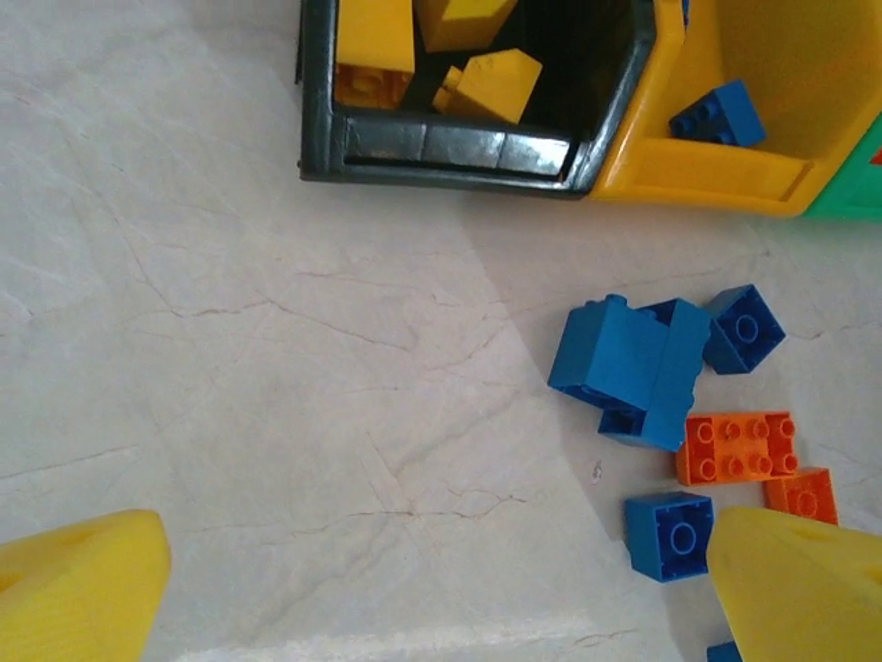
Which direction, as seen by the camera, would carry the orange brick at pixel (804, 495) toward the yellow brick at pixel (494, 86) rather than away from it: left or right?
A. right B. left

B.

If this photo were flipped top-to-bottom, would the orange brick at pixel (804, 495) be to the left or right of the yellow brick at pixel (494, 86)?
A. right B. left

A.

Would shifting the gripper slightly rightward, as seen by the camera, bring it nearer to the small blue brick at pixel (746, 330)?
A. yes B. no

A.

